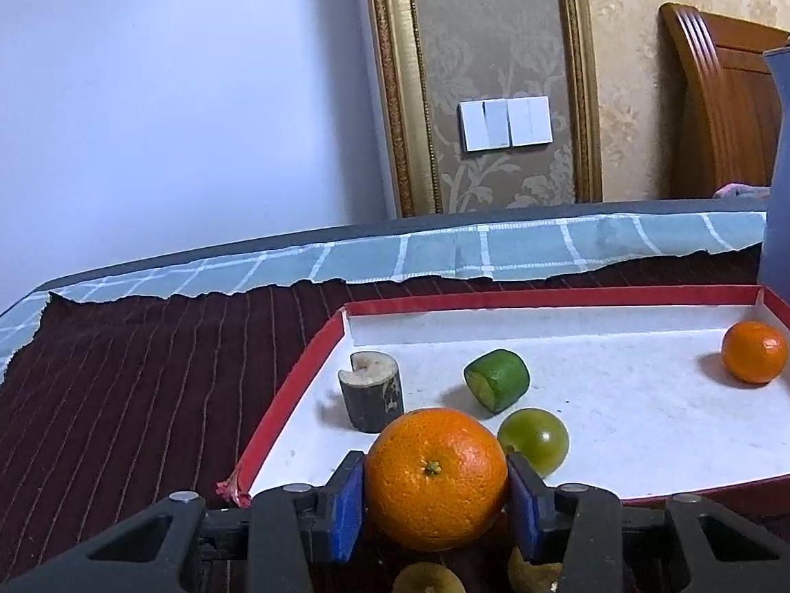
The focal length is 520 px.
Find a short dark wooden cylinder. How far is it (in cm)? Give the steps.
Pixel: (370, 391)
Opposite edges: (343, 398), (401, 383)
Size in the image = √((401 − 343)² + (398 − 383)²) = 60 px
Physical size ≈ 3.2 cm
Depth = focal length × physical size / size in the image = 520 × 3.2 / 60 = 27.7 cm
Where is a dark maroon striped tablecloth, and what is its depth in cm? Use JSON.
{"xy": [94, 404], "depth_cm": 34.7}
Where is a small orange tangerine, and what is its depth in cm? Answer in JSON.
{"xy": [753, 351], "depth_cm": 27.1}
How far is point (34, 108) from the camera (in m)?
0.700
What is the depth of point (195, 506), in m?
0.090
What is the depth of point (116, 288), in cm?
60.4
